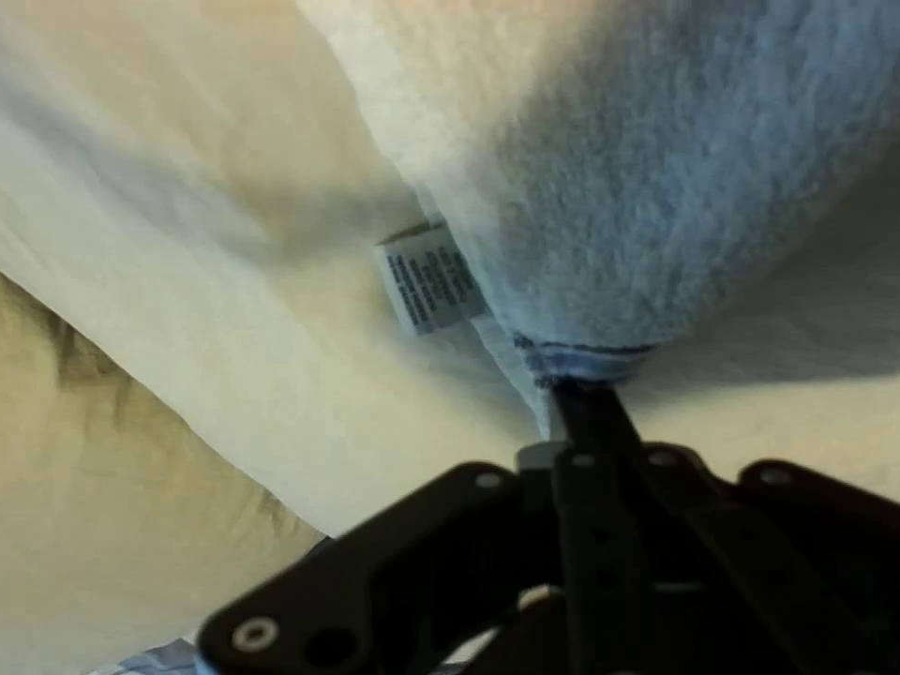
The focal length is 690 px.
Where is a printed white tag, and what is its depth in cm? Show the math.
Position in the image: (430, 278)
Edges: (406, 229), (449, 327)
Span in pixels = √((449 − 406)² + (327 − 229)²) = 107 px
Physical span ≈ 2.6 cm
Depth = focal length × physical span / span in pixels = 690 × 2.6 / 107 = 16.8 cm
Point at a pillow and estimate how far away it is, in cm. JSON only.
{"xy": [254, 310], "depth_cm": 21.1}
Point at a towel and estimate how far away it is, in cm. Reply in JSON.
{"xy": [656, 216], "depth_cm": 13.3}
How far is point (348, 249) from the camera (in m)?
0.182
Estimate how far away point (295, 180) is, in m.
0.168
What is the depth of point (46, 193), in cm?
19.5
